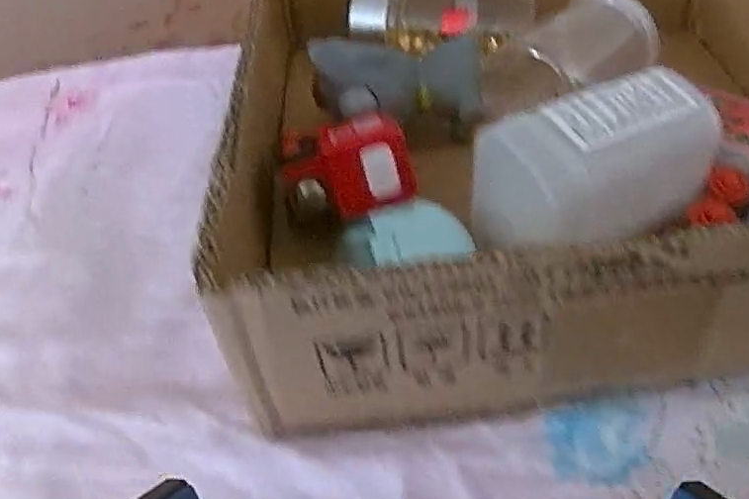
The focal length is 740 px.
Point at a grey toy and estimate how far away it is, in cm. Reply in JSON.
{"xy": [356, 75], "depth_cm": 28.9}
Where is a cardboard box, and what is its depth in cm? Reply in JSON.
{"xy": [329, 348], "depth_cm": 20.9}
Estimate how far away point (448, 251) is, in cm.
25.2
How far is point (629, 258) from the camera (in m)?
0.197
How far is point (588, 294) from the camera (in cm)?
20.6
